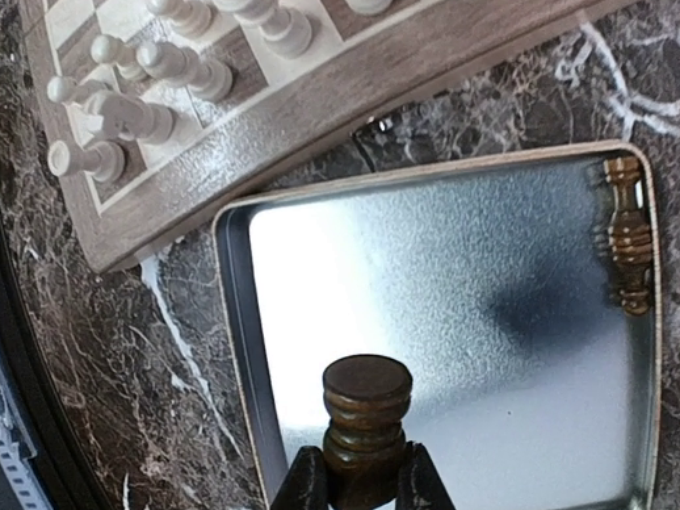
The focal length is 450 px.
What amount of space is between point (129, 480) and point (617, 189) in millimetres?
287

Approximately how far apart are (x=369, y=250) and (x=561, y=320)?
3.12 inches

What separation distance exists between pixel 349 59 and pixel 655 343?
158mm

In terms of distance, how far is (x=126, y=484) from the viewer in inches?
8.91

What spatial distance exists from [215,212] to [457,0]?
123 millimetres

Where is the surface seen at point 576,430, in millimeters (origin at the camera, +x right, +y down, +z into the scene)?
(96, 73, 158)

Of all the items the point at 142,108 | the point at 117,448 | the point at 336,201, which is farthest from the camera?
the point at 117,448

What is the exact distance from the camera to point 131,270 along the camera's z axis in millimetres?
206

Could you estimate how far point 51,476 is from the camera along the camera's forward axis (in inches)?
9.79

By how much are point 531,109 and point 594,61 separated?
0.034 metres

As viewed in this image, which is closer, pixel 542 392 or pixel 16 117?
pixel 542 392

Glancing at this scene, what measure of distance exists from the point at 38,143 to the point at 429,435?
0.259 m

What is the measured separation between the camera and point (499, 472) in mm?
168

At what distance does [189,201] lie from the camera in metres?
0.165

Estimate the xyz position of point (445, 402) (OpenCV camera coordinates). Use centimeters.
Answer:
(4.2, 6.0, 17.1)

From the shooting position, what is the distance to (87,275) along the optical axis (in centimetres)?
21.5

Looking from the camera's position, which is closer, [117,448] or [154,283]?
[154,283]

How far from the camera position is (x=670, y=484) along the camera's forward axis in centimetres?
14.8

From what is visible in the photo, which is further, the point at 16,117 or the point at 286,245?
the point at 16,117

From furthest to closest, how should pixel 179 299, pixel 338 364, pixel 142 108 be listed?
1. pixel 179 299
2. pixel 142 108
3. pixel 338 364

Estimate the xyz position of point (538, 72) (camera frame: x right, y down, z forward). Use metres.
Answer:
(0.075, -0.068, 0.149)

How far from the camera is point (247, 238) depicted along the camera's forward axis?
0.185 meters

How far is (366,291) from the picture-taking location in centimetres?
17.5
